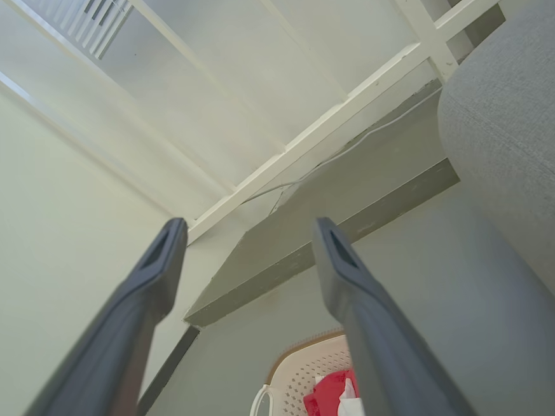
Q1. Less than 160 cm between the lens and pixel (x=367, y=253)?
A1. yes

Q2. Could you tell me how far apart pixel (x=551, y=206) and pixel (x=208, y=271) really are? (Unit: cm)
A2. Looks like 97.8 cm.

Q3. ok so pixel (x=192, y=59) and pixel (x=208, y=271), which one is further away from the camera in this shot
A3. Looks like pixel (x=208, y=271).

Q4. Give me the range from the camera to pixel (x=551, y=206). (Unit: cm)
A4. Maybe 25.7 cm.

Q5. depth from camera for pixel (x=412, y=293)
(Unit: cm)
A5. Looks like 63.3 cm.

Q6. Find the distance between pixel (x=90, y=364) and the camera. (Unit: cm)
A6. Maybe 5.7 cm.

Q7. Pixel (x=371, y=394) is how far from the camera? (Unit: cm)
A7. 6.9 cm.

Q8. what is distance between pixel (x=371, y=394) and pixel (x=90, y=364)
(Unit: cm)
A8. About 5.9 cm.

